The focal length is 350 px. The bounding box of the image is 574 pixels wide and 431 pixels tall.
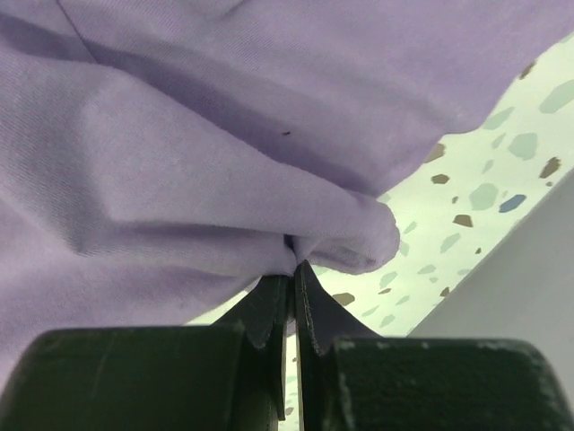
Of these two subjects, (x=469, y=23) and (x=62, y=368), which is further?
(x=469, y=23)

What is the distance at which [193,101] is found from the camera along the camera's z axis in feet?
0.393

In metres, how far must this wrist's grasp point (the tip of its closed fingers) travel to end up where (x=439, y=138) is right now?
0.087

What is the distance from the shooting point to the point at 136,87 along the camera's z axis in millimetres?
100

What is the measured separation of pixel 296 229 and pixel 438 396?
96mm

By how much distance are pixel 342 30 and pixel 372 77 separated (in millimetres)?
21

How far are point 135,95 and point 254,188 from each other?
43 millimetres

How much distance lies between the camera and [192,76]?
115 millimetres

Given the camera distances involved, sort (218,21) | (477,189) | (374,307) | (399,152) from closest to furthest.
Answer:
(218,21)
(399,152)
(477,189)
(374,307)

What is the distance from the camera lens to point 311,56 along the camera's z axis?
0.382ft

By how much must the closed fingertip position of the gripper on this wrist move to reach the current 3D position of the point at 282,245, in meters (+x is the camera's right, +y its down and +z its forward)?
(-0.003, -0.009, -0.020)

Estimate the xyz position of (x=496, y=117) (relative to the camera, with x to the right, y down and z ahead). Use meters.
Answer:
(0.093, -0.047, 0.160)

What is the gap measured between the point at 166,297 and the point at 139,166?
65mm

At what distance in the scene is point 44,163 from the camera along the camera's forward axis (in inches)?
3.74

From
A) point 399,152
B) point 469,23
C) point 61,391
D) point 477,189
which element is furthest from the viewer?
point 477,189

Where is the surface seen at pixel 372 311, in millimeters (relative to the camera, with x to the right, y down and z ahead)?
(57, 65, 255)

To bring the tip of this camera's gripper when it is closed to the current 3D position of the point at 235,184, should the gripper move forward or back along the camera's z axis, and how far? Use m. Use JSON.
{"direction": "back", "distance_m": 0.037}

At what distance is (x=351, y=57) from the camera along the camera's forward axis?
0.393 ft

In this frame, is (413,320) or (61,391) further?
(413,320)

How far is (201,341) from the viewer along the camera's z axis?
0.108 feet

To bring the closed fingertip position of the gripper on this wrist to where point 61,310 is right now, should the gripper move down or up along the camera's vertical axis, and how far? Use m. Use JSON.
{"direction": "down", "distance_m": 0.018}

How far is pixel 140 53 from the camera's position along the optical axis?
0.349ft

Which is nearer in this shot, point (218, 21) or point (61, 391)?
point (61, 391)

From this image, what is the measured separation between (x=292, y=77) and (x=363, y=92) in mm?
28

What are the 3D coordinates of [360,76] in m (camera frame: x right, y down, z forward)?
(0.024, -0.052, 0.126)

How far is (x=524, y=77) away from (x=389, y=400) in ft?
0.550

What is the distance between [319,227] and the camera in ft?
0.415
